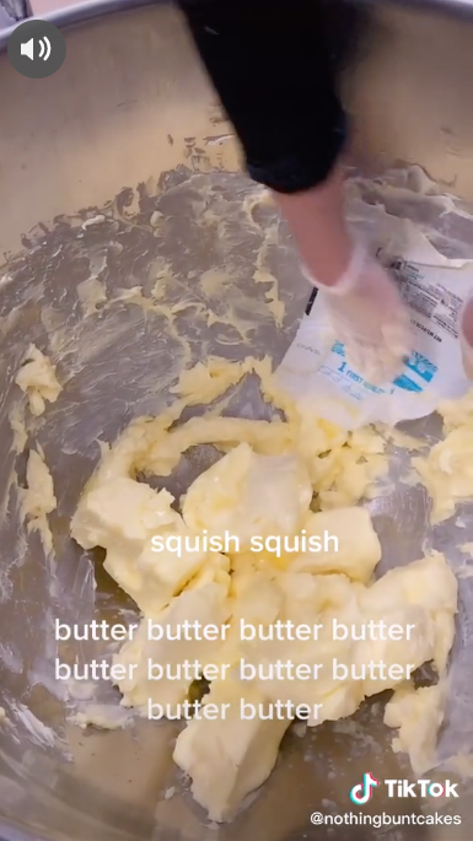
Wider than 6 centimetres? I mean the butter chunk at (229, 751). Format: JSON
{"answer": true}
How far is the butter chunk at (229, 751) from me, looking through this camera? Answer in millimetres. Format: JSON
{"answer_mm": 994}
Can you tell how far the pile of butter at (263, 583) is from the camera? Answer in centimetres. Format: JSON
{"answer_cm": 108.9}
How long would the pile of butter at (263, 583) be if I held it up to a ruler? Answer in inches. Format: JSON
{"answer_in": 17.0}
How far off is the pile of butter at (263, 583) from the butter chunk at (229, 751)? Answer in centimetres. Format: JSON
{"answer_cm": 16.6}
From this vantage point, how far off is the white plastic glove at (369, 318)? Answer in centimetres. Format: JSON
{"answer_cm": 107.1}
